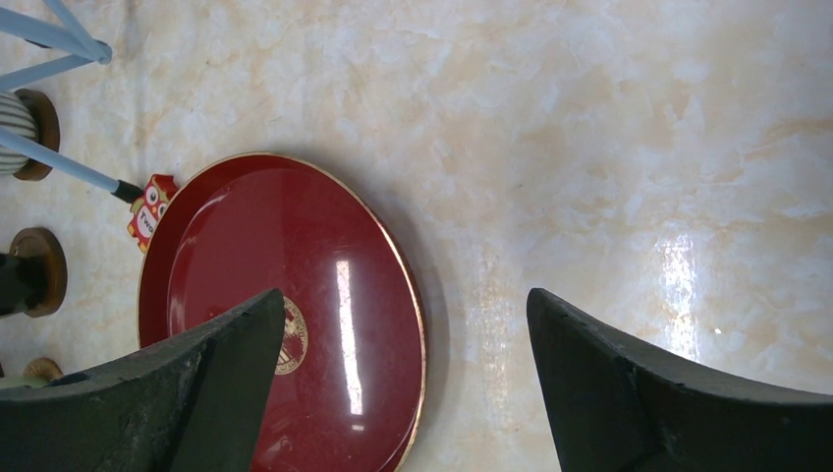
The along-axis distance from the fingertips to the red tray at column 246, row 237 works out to 162 mm.
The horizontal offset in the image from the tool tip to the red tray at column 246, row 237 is 147 mm left.
